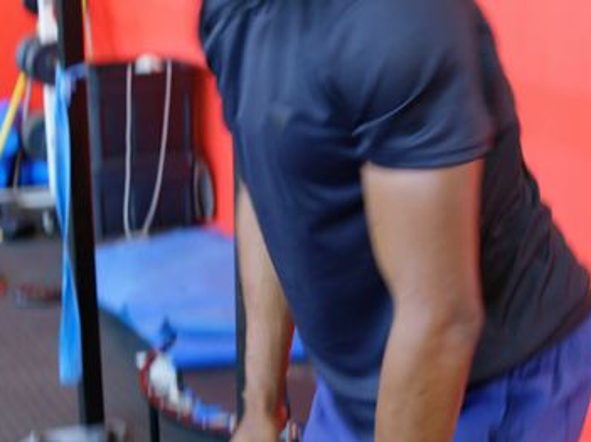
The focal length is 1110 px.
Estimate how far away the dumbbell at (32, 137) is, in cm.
445.7
